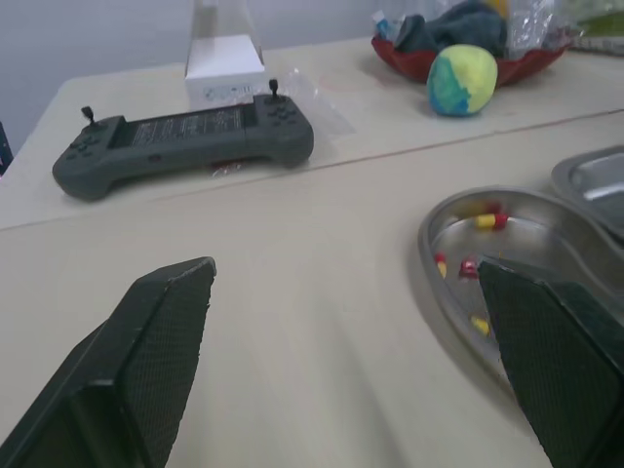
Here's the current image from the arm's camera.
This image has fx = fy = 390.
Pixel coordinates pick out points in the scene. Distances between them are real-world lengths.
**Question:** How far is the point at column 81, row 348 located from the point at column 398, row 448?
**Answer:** approx. 13.6 cm

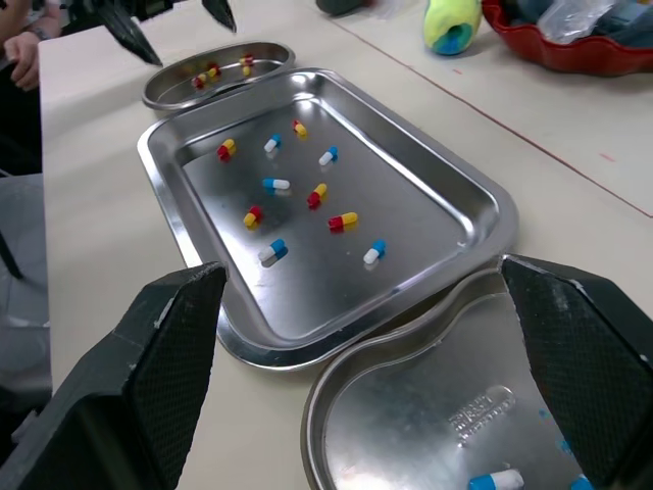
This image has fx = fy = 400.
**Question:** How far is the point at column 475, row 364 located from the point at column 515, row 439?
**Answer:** approx. 4.0 cm

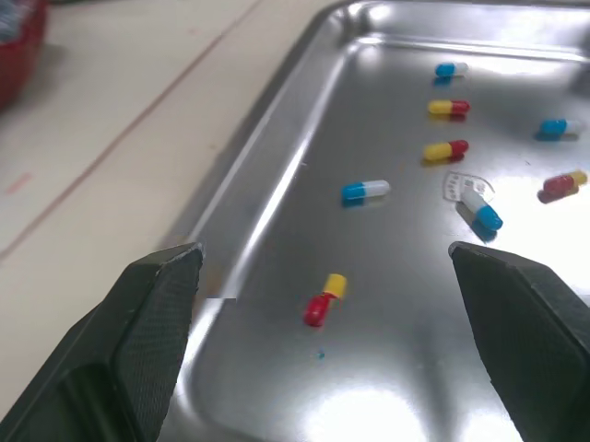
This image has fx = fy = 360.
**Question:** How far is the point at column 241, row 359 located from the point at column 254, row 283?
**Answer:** approx. 3.1 cm

